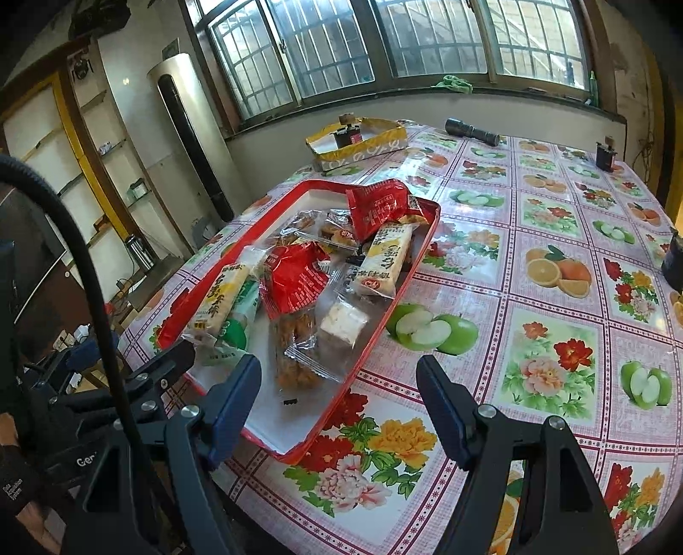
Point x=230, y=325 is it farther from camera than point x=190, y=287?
No.

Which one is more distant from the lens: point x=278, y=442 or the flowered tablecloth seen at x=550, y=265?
The flowered tablecloth seen at x=550, y=265.

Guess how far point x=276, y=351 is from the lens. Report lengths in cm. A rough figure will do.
Around 21 centimeters.

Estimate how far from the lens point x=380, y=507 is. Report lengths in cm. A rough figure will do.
Around 12 centimeters.

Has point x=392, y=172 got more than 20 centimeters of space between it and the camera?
Yes.

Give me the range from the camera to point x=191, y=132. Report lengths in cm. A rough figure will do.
Around 136 centimeters.

